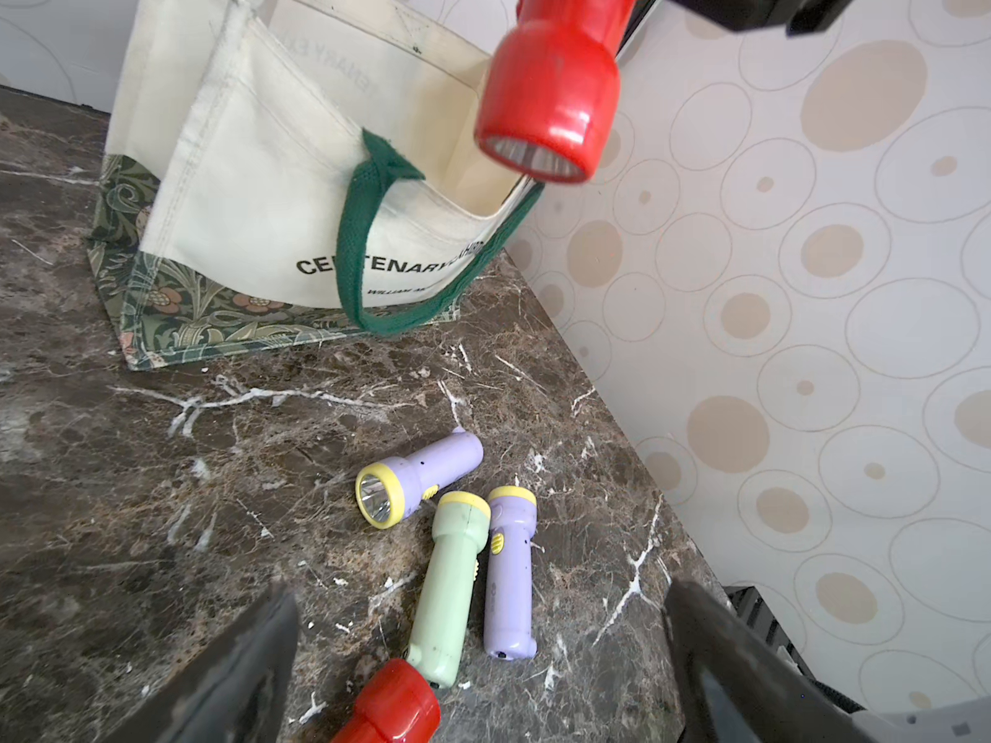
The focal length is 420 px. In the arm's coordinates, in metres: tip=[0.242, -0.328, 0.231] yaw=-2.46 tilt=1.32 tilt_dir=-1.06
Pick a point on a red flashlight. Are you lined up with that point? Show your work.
Red flashlight: at (396, 708)
Where the gripper would land, going straight down: (248, 733)
Error right in the picture: about 0.065 m
Error up in the picture: about 0.010 m
Picture right, in the arm's axes = (cos(yaw), sin(yaw)) = (cos(-2.46), sin(-2.46)) = (-0.777, -0.630)
Picture up, in the arm's axes = (-sin(yaw), cos(yaw)) = (0.630, -0.777)
Move = error right * picture right + error up * picture up = 0.065 * (-0.777, -0.630) + 0.010 * (0.630, -0.777) = (-0.044, -0.049) m
New position = tip + move = (0.242, -0.328) + (-0.044, -0.049) = (0.198, -0.377) m
Distance to move = sqrt((-0.044)^2 + (-0.049)^2) = 0.066 m
Lined up (within 0.02 m)? 0.066 >= 0.02, so no
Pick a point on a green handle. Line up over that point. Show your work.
Green handle: at (388, 166)
Where the gripper would land, going straight down: (248, 733)
Error right in the picture: about -0.053 m (measured in the arm's xy plane; from this camera angle, the point appears right of the landing spot)
Error up in the picture: about 0.177 m
Picture right, in the arm's axes = (cos(yaw), sin(yaw)) = (cos(-2.46), sin(-2.46)) = (-0.777, -0.630)
Picture up, in the arm's axes = (-sin(yaw), cos(yaw)) = (0.630, -0.777)
Move = error right * picture right + error up * picture up = -0.053 * (-0.777, -0.630) + 0.177 * (0.630, -0.777) = (0.153, -0.104) m
New position = tip + move = (0.242, -0.328) + (0.153, -0.104) = (0.395, -0.432) m
Distance to move = sqrt(0.153^2 + (-0.104)^2) = 0.185 m
Already lined up (within 0.02 m)? 0.185 >= 0.02, so no
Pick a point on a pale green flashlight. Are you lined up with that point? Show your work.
Pale green flashlight: at (462, 512)
Where the gripper would land, going straight down: (248, 733)
Error right in the picture: about 0.102 m
Error up in the picture: about 0.130 m
Picture right, in the arm's axes = (cos(yaw), sin(yaw)) = (cos(-2.46), sin(-2.46)) = (-0.777, -0.630)
Picture up, in the arm's axes = (-sin(yaw), cos(yaw)) = (0.630, -0.777)
Move = error right * picture right + error up * picture up = 0.102 * (-0.777, -0.630) + 0.130 * (0.630, -0.777) = (0.003, -0.165) m
New position = tip + move = (0.242, -0.328) + (0.003, -0.165) = (0.245, -0.493) m
Distance to move = sqrt(0.003^2 + (-0.165)^2) = 0.165 m
Lined up (within 0.02 m)? 0.165 >= 0.02, so no
